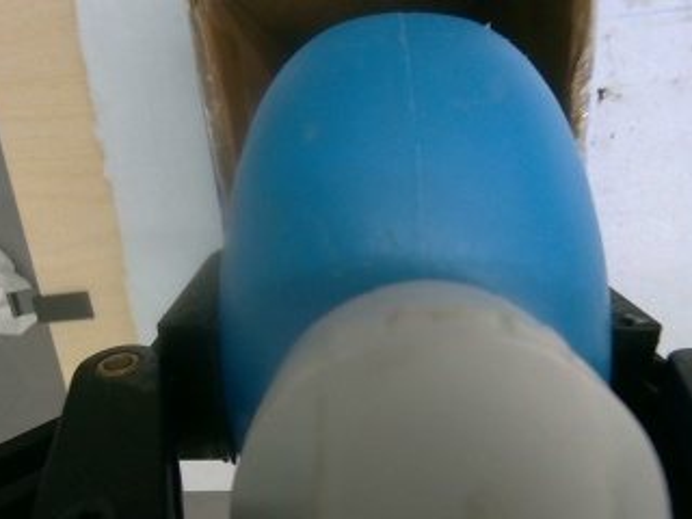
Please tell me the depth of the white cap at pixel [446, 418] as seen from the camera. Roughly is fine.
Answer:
6 cm
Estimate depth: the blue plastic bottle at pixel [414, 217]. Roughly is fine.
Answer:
8 cm
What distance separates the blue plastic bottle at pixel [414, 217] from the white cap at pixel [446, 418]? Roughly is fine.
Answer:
4 cm
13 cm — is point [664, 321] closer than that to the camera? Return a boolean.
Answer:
false
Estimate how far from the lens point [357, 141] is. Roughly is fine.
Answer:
9 cm
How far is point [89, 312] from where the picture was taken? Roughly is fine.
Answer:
35 cm
